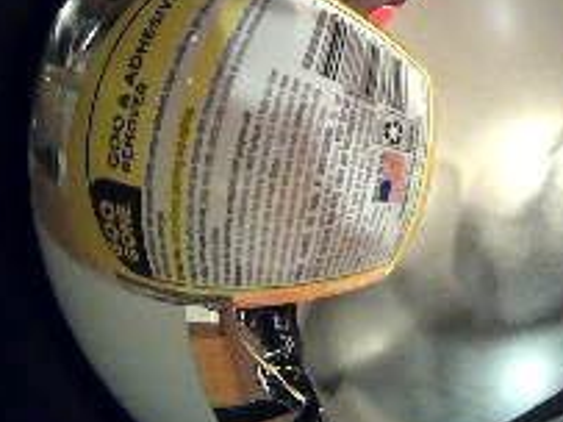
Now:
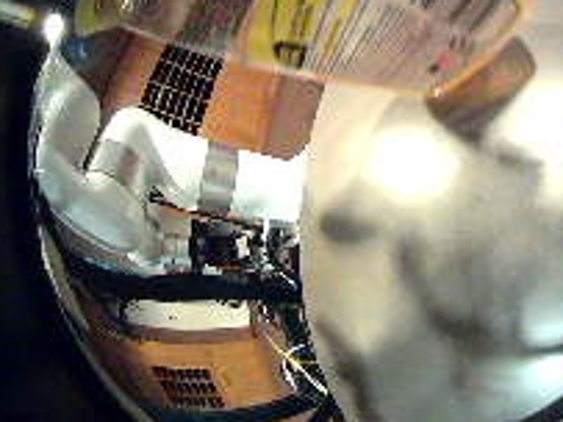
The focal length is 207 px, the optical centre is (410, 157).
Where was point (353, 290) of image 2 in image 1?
[352, 313]
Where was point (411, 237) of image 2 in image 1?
[412, 273]
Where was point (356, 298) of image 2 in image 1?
[354, 321]
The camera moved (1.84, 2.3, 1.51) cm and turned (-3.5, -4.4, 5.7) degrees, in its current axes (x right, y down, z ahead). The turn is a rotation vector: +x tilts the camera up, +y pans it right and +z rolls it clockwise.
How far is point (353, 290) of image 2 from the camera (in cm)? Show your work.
In image 1: (352, 313)
Lens distortion: too large to triangulate
Depth by eye ~ 13.4 cm
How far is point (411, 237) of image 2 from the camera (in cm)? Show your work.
In image 1: (412, 273)
Lens distortion: too large to triangulate
Depth by eye ~ 11.9 cm
